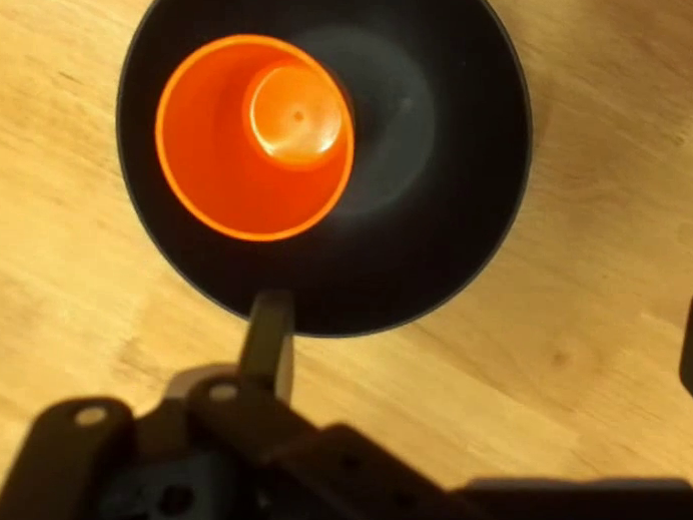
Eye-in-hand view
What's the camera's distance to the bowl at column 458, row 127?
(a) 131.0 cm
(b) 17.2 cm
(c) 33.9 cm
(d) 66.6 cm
(c)

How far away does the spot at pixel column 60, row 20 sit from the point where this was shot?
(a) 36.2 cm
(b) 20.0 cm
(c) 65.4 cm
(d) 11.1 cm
(a)

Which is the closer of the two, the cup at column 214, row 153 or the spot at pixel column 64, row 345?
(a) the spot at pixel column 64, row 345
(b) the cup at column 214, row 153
(b)

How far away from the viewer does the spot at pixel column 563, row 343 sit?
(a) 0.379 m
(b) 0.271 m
(a)

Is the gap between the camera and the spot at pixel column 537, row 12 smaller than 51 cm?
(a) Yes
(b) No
(a)

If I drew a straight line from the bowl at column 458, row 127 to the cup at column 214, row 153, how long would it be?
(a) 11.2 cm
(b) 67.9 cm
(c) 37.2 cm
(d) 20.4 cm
(a)

